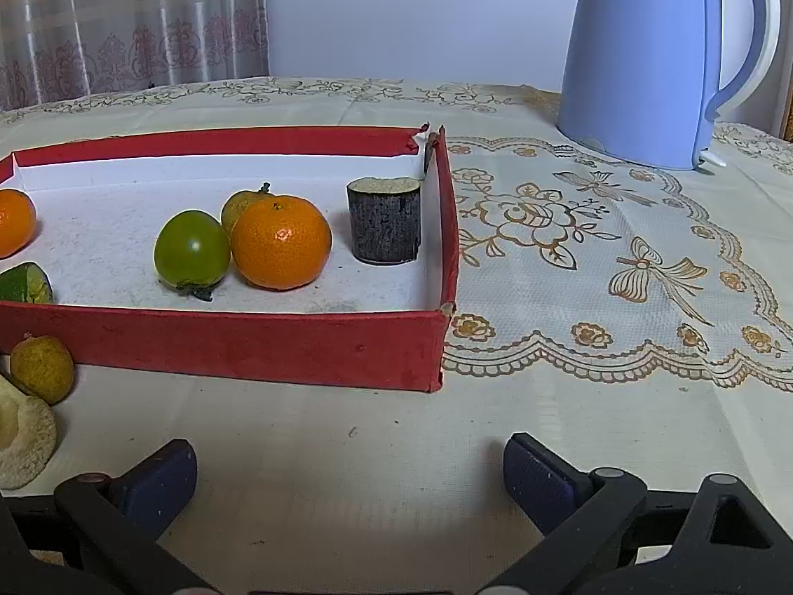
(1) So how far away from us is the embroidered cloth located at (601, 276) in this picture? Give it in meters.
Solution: 0.239 m
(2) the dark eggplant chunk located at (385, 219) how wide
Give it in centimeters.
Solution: 3.2 cm
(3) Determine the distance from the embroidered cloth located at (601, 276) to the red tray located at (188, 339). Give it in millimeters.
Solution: 194 mm
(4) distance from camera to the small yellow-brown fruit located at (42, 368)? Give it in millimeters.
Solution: 164 mm
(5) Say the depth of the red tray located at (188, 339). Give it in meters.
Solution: 0.171 m
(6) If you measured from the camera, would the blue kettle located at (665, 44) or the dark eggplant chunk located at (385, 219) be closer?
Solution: the dark eggplant chunk
